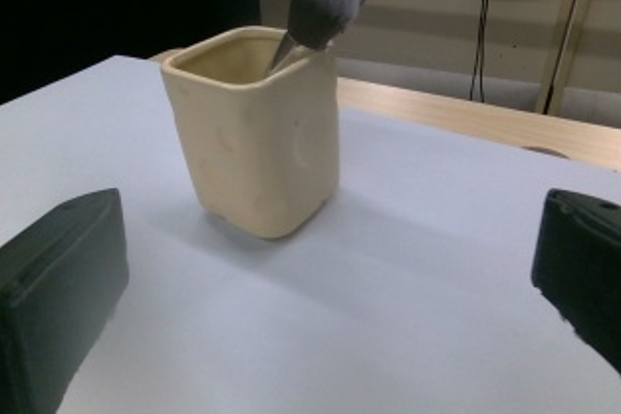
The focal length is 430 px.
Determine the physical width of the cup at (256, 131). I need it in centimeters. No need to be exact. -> I'd put it at 10 centimeters.
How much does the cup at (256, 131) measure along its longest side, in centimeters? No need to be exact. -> I'd guess 14 centimeters.
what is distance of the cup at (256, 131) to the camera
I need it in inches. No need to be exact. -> 9 inches.
